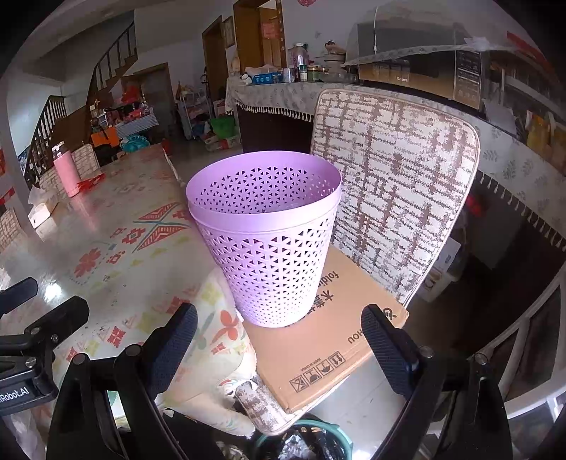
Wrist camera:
**Question:** How far is the surface at (388, 402) away from the surface at (138, 114), in inches?
**Answer:** 145.8 inches.

**Question:** Verify: the surface at (429, 304) has smaller depth from the camera than the surface at (138, 114). (Y/N)
**Answer:** Y.

**Question:** Any idea how far the surface at (325, 129) is from the surface at (269, 236), in inches?
**Answer:** 16.3 inches.

**Question:** Check which of the surface at (269, 236) and the surface at (388, 402) is farther from the camera.
**Answer:** The surface at (388, 402).

**Question:** Which sits closer to the camera, the surface at (374, 397) or the surface at (325, 129), in this frame?
**Answer:** The surface at (325, 129).

**Question:** More than 200 inches between the camera and the surface at (220, 154)? (Y/N)
**Answer:** N.

**Question:** Kindly provide the distance between the surface at (220, 154) and the surface at (374, 397). (in inches)
**Answer:** 116.6 inches.

